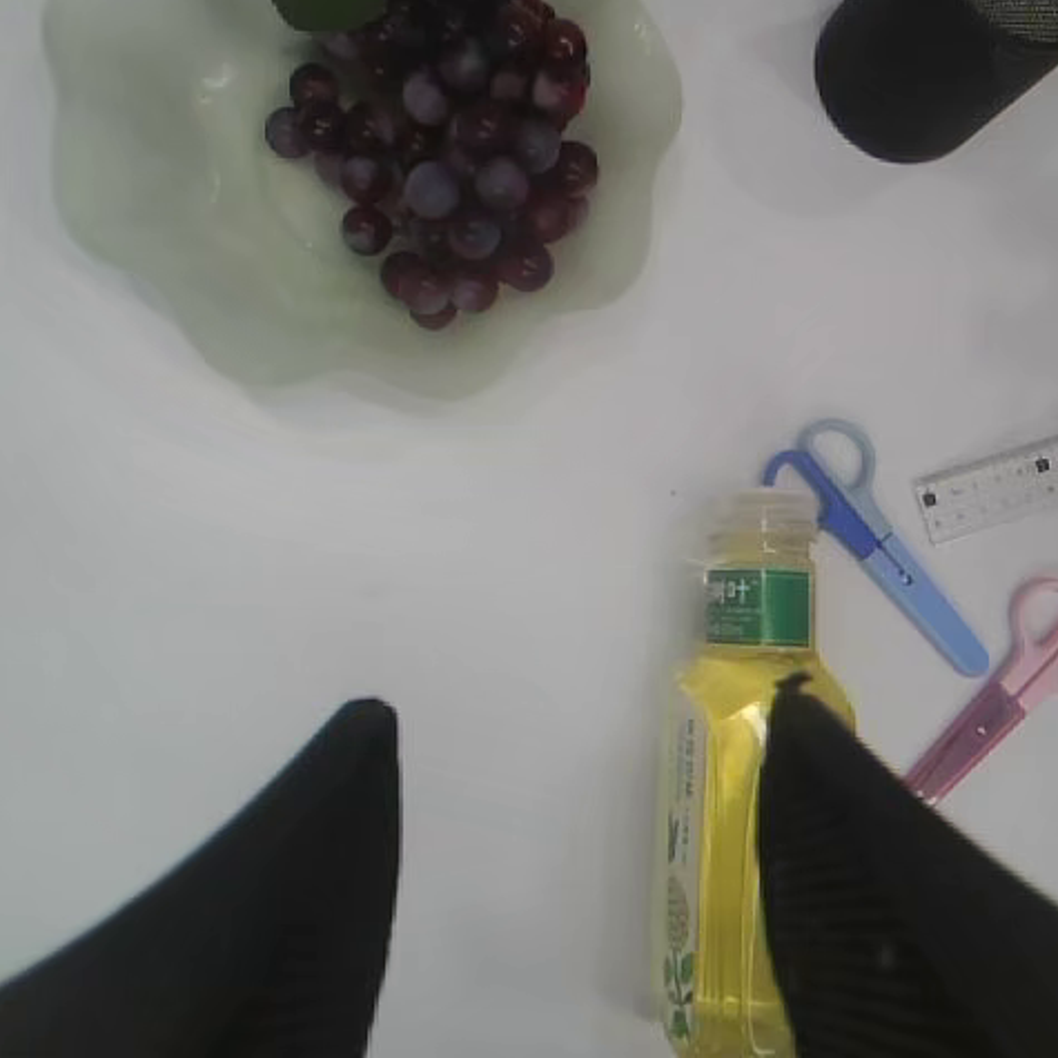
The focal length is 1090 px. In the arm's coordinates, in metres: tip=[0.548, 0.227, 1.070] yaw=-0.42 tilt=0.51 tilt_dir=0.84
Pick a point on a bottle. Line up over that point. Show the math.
Bottle: at (722, 816)
Where the gripper would land: (437, 657)
Offset right in the image ≈ 0.097 m
Offset up in the image ≈ -0.052 m
Image right, in the arm's axes = (cos(yaw), sin(yaw)) = (cos(-0.42), sin(-0.42)) = (0.913, -0.408)
Image up, in the arm's axes = (-sin(yaw), cos(yaw)) = (0.408, 0.913)
Move = offset right · image right + offset up · image up = 0.097 · (0.913, -0.408) + (-0.052) · (0.408, 0.913) = (0.067, -0.087) m
Goal = tip + move = (0.548, 0.227) + (0.067, -0.087) = (0.615, 0.140) m
Distance to move = √(0.067² + (-0.087)²) = 0.110 m
Lined up before the move (within 0.02 m)? 0.110 ≥ 0.02, so no
